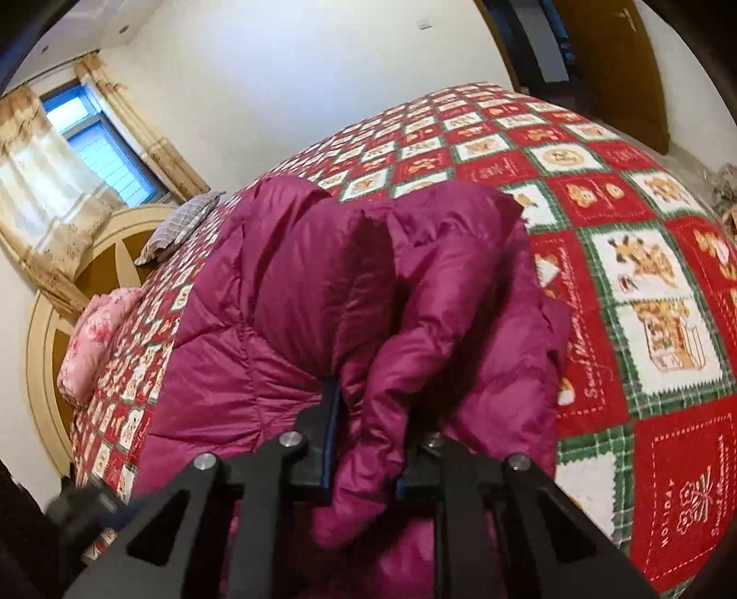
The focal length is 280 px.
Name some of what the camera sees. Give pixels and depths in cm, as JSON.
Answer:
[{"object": "slippery jacket", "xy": [322, 286], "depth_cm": 9.2}]

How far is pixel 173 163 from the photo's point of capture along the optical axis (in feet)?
4.752

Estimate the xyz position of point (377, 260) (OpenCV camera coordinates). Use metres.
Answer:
(0.005, -0.018, 0.093)

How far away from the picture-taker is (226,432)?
3.88 inches

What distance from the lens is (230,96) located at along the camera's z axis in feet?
4.739

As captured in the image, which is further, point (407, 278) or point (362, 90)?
point (362, 90)

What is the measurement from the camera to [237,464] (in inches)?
2.45

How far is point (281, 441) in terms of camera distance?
0.071 m

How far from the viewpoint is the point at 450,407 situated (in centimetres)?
9.7

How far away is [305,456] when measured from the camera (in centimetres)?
7.1

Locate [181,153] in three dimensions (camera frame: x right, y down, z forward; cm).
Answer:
(-138.9, -124.7, 159.8)

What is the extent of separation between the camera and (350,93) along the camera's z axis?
1485 mm

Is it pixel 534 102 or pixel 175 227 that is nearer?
pixel 534 102

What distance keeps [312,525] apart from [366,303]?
7.4cm

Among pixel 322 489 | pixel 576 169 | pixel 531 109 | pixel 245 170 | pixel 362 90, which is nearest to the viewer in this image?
pixel 322 489

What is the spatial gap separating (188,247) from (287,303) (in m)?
1.195

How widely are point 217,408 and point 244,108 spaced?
7.371 feet

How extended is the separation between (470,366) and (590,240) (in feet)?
0.506
